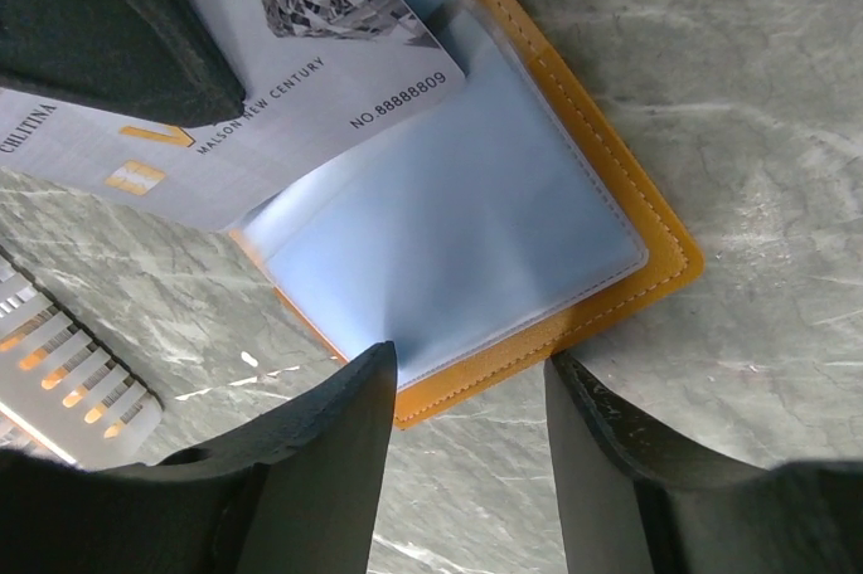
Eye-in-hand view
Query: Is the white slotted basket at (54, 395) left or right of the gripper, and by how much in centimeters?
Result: 15.5 left
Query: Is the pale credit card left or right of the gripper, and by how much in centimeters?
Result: 2.1 left
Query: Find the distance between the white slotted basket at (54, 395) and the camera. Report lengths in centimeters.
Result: 19.7
